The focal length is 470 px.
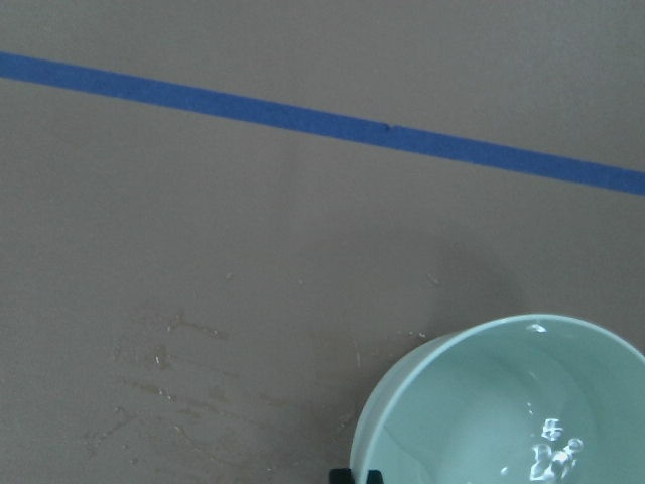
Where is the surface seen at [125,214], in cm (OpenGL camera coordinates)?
(-8.0, 1.2, -19.1)

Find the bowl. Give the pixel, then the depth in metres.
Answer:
(504,403), 0.202 metres

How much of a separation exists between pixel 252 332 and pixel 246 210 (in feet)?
0.167

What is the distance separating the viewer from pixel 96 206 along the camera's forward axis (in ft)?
0.623

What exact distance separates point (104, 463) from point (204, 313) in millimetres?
74

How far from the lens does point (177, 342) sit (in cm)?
19.3

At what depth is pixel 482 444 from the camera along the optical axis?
0.201m

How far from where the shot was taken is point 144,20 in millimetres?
190

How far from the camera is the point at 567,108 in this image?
7.97 inches

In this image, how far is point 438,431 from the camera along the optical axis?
20.0 centimetres

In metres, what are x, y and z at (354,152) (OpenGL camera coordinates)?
(0.013, 0.038, -0.197)

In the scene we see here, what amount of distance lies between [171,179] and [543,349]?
16.7 centimetres

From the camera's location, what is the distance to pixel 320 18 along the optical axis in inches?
7.66

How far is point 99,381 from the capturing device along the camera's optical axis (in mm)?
191

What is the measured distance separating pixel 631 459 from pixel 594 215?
0.099 metres
